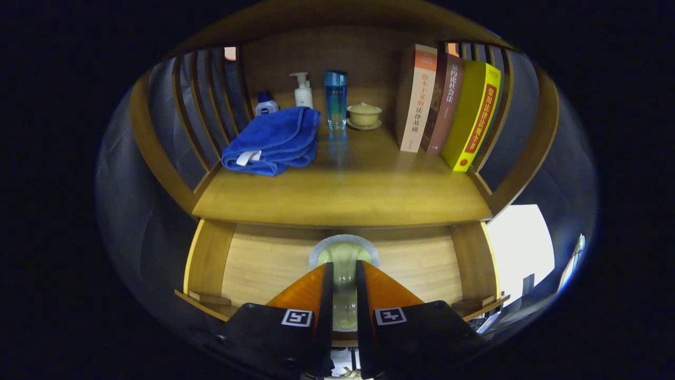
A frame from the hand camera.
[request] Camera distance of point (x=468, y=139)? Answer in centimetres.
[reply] Estimated at 23.2 centimetres.
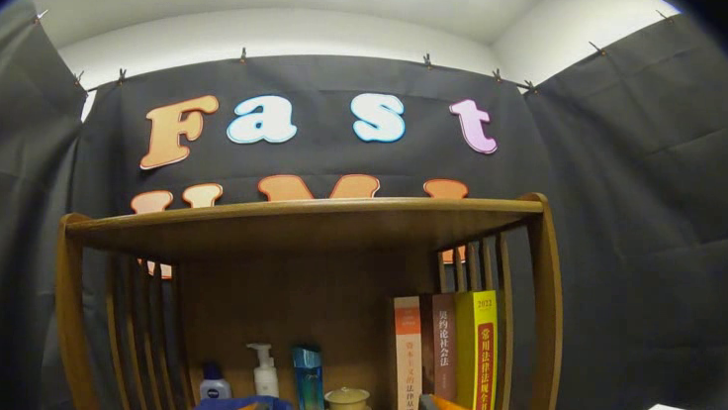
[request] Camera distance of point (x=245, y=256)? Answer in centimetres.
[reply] Estimated at 57.0 centimetres.
